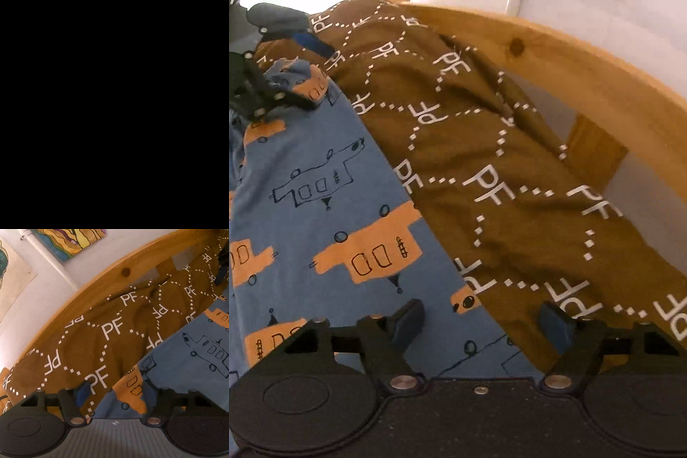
> Taking 96 millimetres as the threshold, is the brown blanket seen at x=514, y=176 beyond it from the camera?
A. No
B. Yes
B.
> The surface at x=555, y=265 vs the surface at x=527, y=143, which is nearer the lens?
A. the surface at x=555, y=265
B. the surface at x=527, y=143
A.
> More than 300 millimetres between the camera and the surface at x=337, y=129?
A. No
B. Yes
A.
